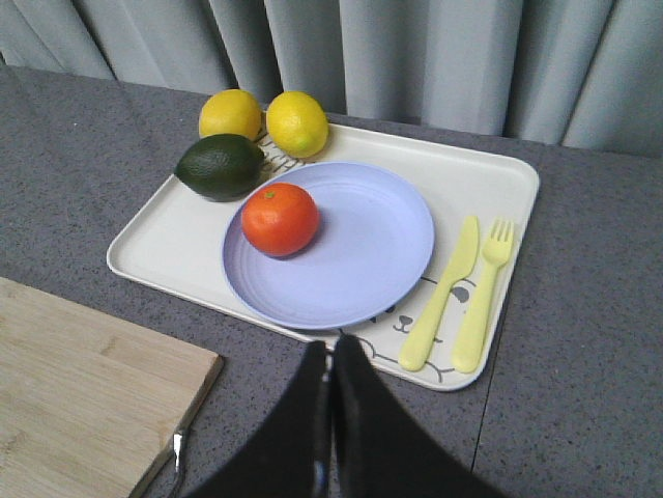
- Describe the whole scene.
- A white tray sits on a dark speckled surface, holding a light purple plate with a red tomato-like item on it, a pale yellow knife and fork, and a dark green item. Two yellow lemon-like items are at the back edge of the tray, and a wooden board is at the lower left. A grey curtain hangs behind, and a dark gripper reaches in from the bottom.
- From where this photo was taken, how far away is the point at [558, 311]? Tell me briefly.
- Roughly 0.430m from the viewpoint.
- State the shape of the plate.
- The plate is round.
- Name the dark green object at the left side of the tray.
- It looks like an avocado, possibly a toy one.
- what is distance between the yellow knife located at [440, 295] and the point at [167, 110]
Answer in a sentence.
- I get 0.454m.
